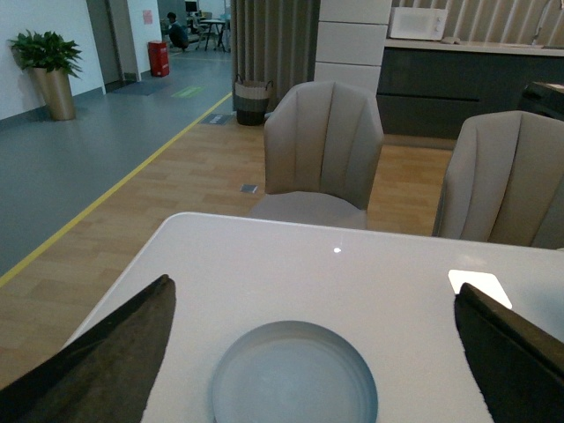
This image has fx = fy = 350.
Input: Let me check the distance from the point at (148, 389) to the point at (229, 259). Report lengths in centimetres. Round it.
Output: 61cm
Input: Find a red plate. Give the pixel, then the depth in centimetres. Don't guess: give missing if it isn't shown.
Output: missing
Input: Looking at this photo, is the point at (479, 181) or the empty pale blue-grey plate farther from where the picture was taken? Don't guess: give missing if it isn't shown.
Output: the point at (479, 181)
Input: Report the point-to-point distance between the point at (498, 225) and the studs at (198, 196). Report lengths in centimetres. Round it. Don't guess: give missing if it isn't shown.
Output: missing
